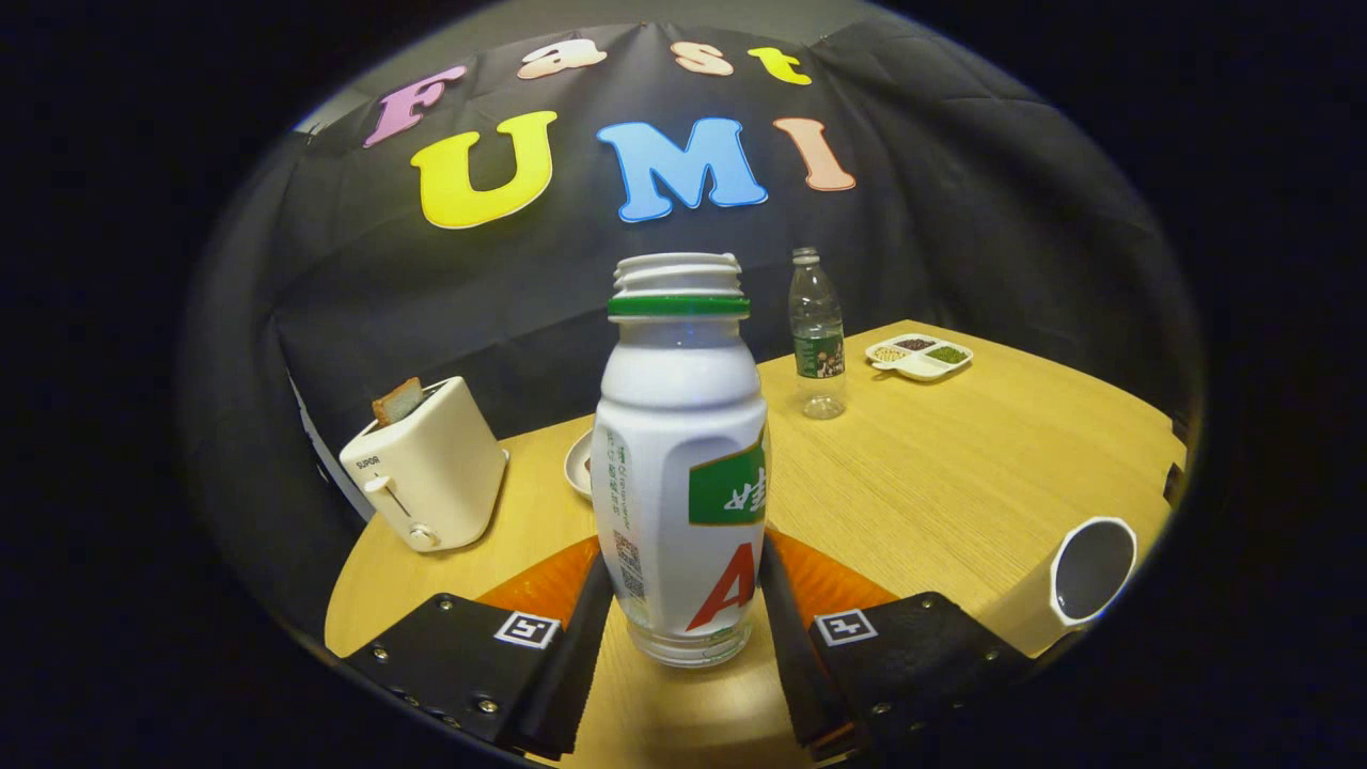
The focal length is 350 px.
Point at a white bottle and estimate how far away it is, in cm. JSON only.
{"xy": [680, 430], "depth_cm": 8.2}
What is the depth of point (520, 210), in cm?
51.0
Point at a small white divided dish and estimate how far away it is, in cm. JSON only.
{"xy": [918, 366], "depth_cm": 46.3}
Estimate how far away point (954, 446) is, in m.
0.274
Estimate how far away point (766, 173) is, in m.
0.620
